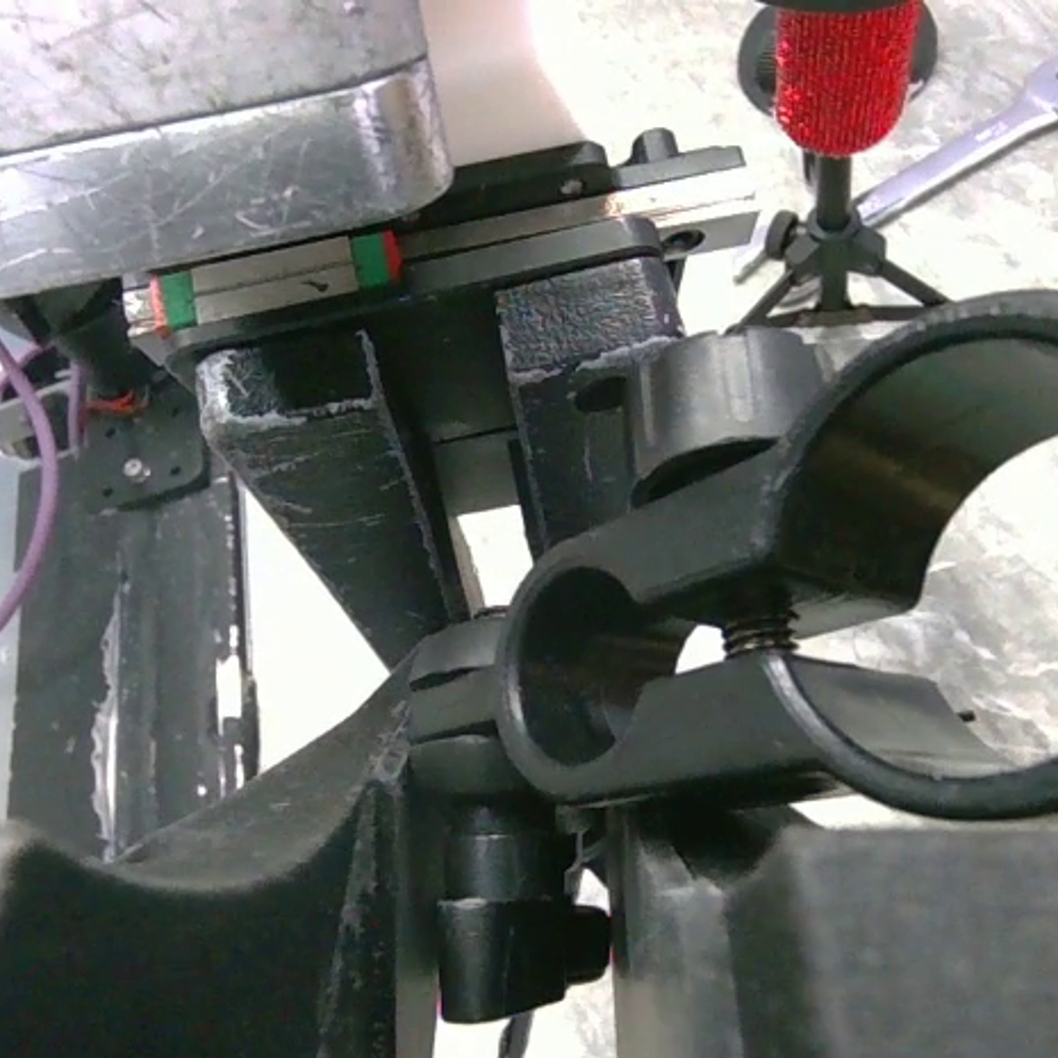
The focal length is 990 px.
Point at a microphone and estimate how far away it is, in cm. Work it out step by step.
Pixel: (824, 46)
Edge pixels: (779, 79), (908, 79)
Apparent size = 908 - 779 = 129 px
Physical size: about 3.8 cm
Distance = focal length * physical size / apparent size = 990 * 3.8 / 129 = 29.2 cm
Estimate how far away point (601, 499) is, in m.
0.14
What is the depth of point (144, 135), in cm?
6.3
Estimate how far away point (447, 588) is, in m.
0.15
